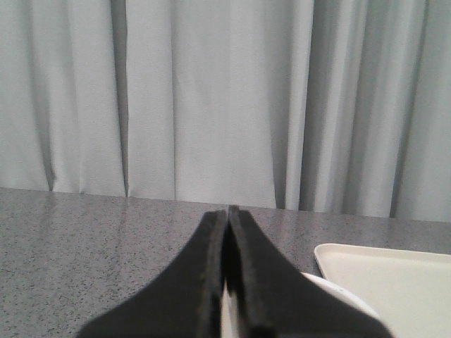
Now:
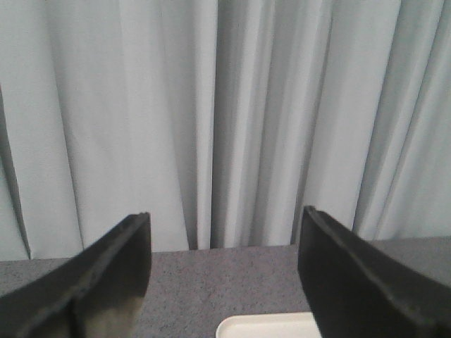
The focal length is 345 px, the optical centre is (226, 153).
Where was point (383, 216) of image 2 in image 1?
out of view
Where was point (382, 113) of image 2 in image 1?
out of view
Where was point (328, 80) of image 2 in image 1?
[429, 39]
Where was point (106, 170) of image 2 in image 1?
[203, 115]
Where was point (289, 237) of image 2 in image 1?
[387, 212]
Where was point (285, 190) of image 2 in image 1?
[383, 152]
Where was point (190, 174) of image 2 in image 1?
[282, 128]
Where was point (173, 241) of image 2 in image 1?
[260, 195]
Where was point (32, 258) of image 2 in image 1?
[129, 195]
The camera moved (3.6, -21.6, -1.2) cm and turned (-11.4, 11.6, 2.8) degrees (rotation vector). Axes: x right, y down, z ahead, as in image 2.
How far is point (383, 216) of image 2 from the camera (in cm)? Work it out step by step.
Match in image 1: out of view, so can't triangulate
Estimated depth ≈ 76.0 cm
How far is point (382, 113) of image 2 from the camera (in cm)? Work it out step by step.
Match in image 1: out of view, so can't triangulate
Estimated depth ≈ 68.9 cm
